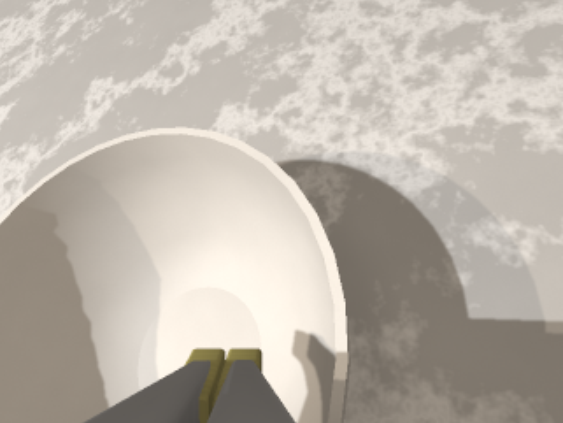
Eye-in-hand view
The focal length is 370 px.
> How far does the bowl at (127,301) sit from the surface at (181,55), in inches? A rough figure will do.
about 7 inches
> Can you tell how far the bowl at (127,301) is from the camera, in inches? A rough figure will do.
about 7 inches
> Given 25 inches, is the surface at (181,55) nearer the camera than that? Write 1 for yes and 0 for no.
1
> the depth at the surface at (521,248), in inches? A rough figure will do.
about 6 inches
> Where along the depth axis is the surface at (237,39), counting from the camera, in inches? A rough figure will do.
about 10 inches
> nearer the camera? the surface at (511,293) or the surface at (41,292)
the surface at (511,293)
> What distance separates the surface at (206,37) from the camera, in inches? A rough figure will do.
about 11 inches
